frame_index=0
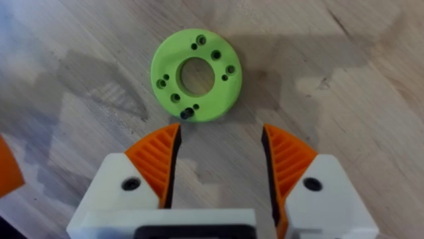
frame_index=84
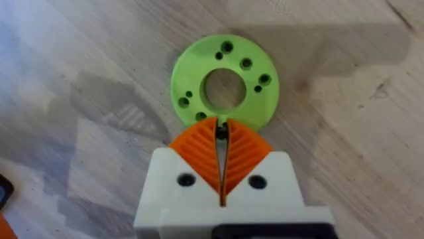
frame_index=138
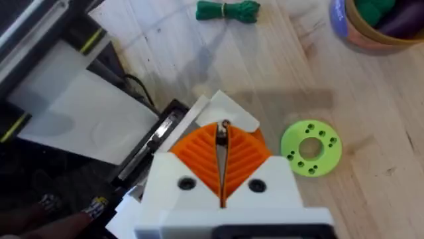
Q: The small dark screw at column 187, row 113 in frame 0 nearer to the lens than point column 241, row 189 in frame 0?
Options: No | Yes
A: Yes
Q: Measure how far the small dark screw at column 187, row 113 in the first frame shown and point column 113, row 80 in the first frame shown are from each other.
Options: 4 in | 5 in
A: 4 in
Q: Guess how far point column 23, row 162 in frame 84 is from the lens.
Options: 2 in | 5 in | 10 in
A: 10 in
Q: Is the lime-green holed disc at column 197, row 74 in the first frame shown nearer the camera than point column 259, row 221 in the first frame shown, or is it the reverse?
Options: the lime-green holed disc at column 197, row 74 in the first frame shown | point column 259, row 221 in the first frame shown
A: the lime-green holed disc at column 197, row 74 in the first frame shown
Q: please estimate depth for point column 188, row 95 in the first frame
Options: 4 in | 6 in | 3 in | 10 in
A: 10 in
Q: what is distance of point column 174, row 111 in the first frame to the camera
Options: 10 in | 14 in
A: 10 in
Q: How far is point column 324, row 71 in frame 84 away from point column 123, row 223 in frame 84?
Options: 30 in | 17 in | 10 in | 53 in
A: 10 in
